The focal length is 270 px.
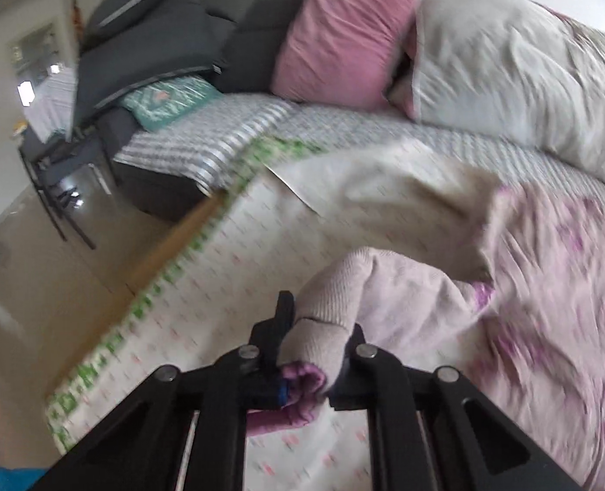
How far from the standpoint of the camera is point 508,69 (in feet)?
1.24

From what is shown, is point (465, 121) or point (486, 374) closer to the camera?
point (486, 374)

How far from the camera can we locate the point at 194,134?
693 mm

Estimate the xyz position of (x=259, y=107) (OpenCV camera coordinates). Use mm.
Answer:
(-140, -437, 767)

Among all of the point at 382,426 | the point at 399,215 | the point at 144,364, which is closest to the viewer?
the point at 382,426

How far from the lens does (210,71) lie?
880mm

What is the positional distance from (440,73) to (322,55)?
35.0 centimetres

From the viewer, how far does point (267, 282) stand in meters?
0.35

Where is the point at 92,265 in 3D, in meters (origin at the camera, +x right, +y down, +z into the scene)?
(-0.946, 0.096, 0.934)

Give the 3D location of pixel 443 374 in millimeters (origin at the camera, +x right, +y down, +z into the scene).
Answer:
(43, 40, 67)

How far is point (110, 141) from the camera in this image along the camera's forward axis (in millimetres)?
753

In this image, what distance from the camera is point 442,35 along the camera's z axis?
17.63 inches

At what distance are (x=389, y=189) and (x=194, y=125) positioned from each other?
0.66 metres

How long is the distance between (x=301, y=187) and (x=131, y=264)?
84.2 cm

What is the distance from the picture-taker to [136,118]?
771 millimetres

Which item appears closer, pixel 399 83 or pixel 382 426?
pixel 382 426

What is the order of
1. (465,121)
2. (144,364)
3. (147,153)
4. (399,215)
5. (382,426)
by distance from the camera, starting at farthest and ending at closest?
(147,153) → (465,121) → (399,215) → (144,364) → (382,426)

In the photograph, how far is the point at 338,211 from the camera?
0.41m

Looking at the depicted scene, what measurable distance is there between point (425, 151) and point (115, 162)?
102.0cm

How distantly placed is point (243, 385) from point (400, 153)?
41.6 centimetres

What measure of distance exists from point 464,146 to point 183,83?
0.98 metres

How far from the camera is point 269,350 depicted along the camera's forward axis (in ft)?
0.28

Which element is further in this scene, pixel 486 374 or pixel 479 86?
pixel 479 86
